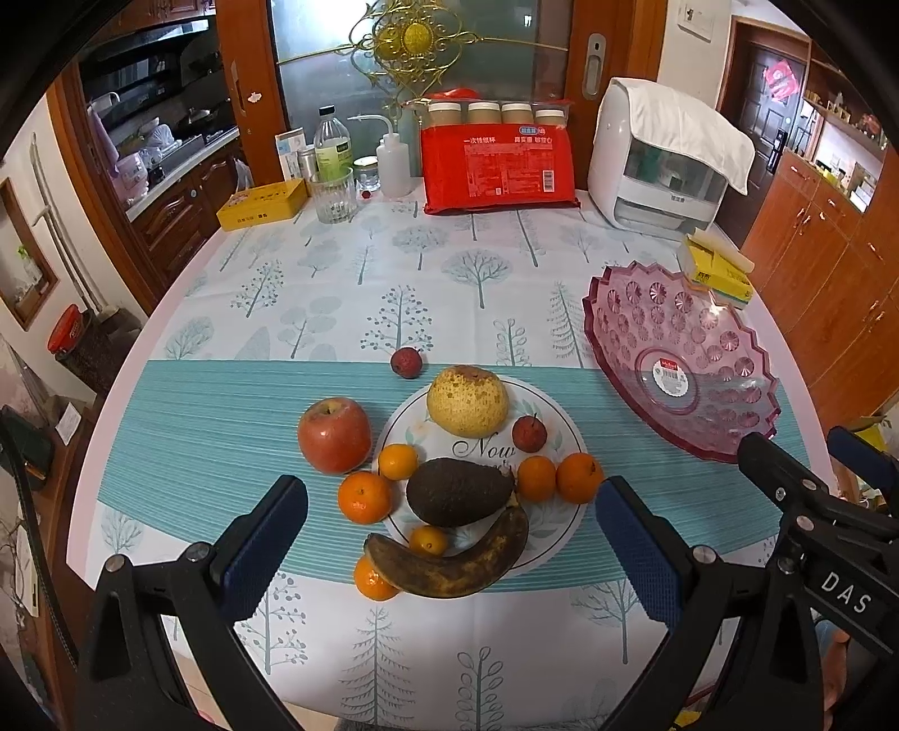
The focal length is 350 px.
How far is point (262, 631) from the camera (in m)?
0.212
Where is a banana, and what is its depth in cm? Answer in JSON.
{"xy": [449, 567], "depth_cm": 22.1}
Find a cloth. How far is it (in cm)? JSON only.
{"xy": [244, 413], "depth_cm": 33.5}
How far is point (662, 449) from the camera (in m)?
0.310
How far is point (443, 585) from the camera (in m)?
0.212
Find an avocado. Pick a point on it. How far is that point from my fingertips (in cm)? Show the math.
Where the fingertips would meet: pixel (446, 471), depth ≈ 13.1 cm
Avocado: pixel (455, 493), depth ≈ 24.9 cm
Ahead = object depth - fingertip depth = 24.9 - 13.1 = 11.8 cm
Right of the fingertips ≈ 0.7 cm
Down from the fingertips ≈ 4.9 cm
Distance = sqrt(ahead^2 + right^2 + down^2) = sqrt(11.8^2 + 0.7^2 + 4.9^2) = 12.8 cm
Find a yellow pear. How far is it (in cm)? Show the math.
Pixel: (466, 400)
Edges: (428, 391), (508, 413)
Apparent size = sqrt((508 - 428)^2 + (413 - 391)^2) = 83 px
Real size ≈ 7.2 cm
Depth = focal length * real size / apparent size = 350 * 7.2 / 83 = 30.4 cm
